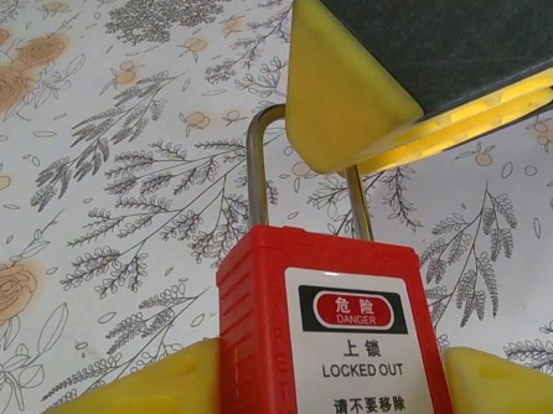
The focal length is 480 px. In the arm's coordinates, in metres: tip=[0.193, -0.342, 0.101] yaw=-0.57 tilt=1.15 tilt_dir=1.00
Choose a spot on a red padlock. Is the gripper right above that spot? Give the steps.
Red padlock: at (339, 374)
Spot straight below the gripper: (345, 372)
Offset right in the image: about -0.001 m
Offset up in the image: about -0.006 m
Image right, in the arm's axes = (cos(yaw), sin(yaw)) = (cos(-0.57), sin(-0.57)) = (0.842, -0.540)
Image up, in the arm's axes = (-sin(yaw), cos(yaw)) = (0.540, 0.842)
Move = offset right * image right + offset up * image up = -0.001 * (0.842, -0.540) + (-0.006) * (0.540, 0.842) = (-0.004, -0.005) m
Goal = tip + move = (0.193, -0.342) + (-0.004, -0.005) = (0.189, -0.347) m
Length of the move = sqrt((-0.004)^2 + (-0.005)^2) = 0.006 m
Lined up (within 0.02 m)? 0.006 < 0.02, so yes
